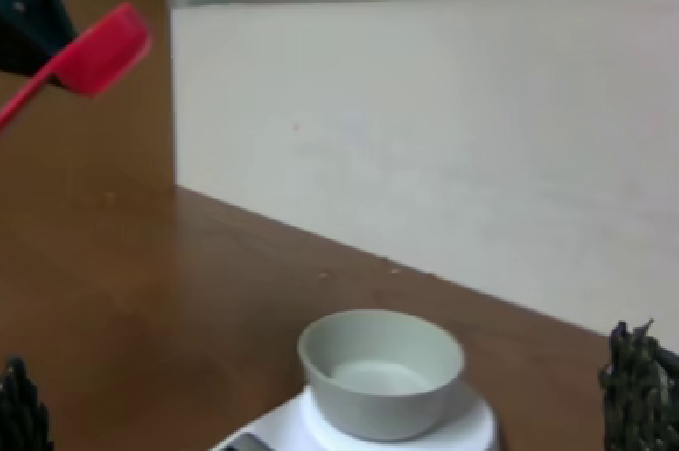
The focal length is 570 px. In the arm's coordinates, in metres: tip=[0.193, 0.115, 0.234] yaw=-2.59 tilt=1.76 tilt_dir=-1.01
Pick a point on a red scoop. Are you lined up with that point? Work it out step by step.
Red scoop: at (93, 62)
Spot straight below the gripper: below the image
Error right in the image: about -0.129 m
Error up in the image: about 0.252 m
Image right, in the arm's axes = (cos(yaw), sin(yaw)) = (cos(-2.59), sin(-2.59)) = (-0.852, -0.524)
Image up, in the arm's axes = (-sin(yaw), cos(yaw)) = (0.524, -0.852)
Move = error right * image right + error up * image up = -0.129 * (-0.852, -0.524) + 0.252 * (0.524, -0.852) = (0.242, -0.147) m
Target = tip + move = (0.193, 0.115) + (0.242, -0.147) = (0.435, -0.032) m
Distance to move = sqrt(0.242^2 + (-0.147)^2) = 0.283 m
Lined up (within 0.02 m)? 0.283 >= 0.02, so no
